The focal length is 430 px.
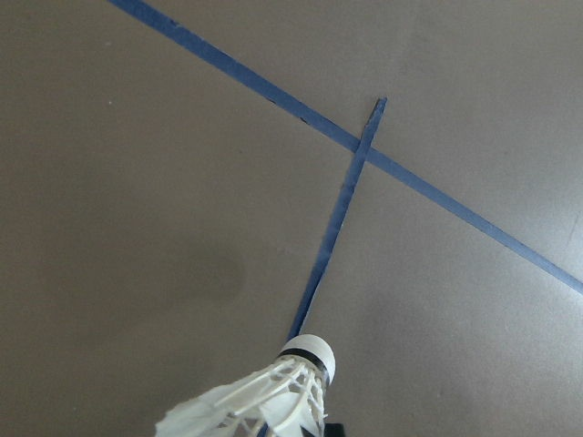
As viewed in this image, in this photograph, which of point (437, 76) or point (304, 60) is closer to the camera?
point (304, 60)

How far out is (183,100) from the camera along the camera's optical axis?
22.3 cm

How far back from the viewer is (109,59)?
0.20 m

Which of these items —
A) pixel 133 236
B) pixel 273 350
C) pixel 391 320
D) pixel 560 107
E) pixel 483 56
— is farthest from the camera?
pixel 560 107

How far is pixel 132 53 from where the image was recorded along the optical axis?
0.21 meters

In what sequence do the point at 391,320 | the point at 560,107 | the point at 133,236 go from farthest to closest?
the point at 560,107 > the point at 391,320 > the point at 133,236

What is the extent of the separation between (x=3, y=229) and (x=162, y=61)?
0.11m

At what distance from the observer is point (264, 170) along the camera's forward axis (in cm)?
24.6

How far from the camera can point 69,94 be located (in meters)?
0.20

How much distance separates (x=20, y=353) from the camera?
191 mm

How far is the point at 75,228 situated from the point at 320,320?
14.8 cm

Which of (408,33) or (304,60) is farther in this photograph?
(408,33)

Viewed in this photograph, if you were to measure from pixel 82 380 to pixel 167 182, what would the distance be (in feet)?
0.34

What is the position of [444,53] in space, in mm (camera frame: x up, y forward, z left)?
(127, 314, -112)

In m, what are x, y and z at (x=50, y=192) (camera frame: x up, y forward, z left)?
(0.015, 0.195, 0.110)

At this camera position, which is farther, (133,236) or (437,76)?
(437,76)

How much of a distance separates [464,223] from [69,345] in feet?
0.90

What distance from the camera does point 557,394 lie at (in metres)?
0.40

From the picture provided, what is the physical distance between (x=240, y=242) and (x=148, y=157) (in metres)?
0.07

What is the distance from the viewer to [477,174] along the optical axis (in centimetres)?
33.5

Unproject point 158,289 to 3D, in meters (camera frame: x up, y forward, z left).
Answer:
(-0.033, 0.220, 0.068)

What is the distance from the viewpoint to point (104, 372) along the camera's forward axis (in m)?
0.21
